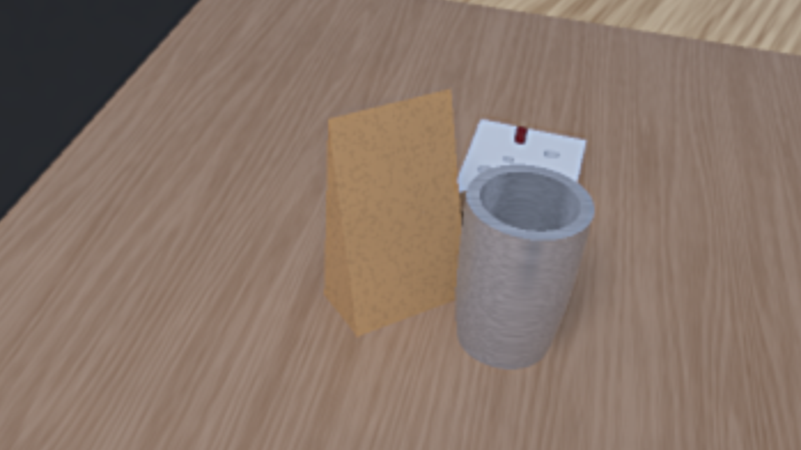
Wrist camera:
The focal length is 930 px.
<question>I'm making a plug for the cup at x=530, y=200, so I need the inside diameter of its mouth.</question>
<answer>3.7 centimetres</answer>
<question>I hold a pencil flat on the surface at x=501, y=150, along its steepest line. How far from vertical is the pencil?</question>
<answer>89°</answer>
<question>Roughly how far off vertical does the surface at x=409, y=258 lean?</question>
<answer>19°</answer>
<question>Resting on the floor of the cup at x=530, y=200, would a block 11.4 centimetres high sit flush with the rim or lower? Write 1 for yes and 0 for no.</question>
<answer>0</answer>
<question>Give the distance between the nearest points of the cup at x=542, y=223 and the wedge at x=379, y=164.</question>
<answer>0.8 centimetres</answer>
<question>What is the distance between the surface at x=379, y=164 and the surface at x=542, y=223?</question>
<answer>6.9 centimetres</answer>
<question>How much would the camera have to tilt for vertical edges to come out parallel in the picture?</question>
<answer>37°</answer>
